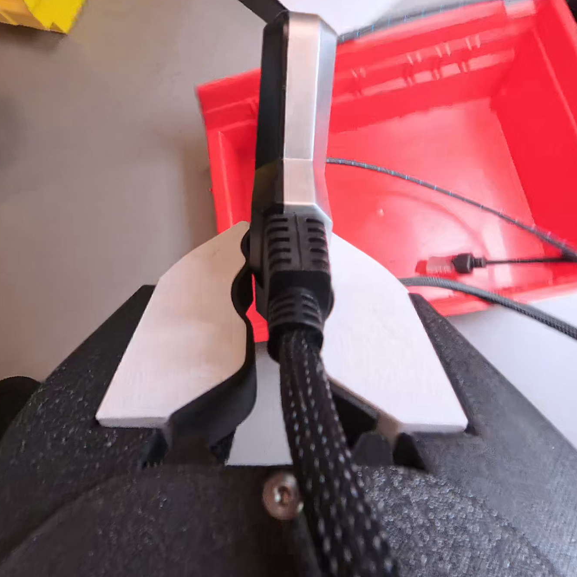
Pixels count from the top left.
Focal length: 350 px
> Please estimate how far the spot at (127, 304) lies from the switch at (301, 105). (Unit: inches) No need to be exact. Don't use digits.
Three inches.
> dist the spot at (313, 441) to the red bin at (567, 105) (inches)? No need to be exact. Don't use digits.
Thirteen inches.
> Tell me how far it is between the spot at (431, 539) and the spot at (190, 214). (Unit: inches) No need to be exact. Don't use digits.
Fifteen inches.
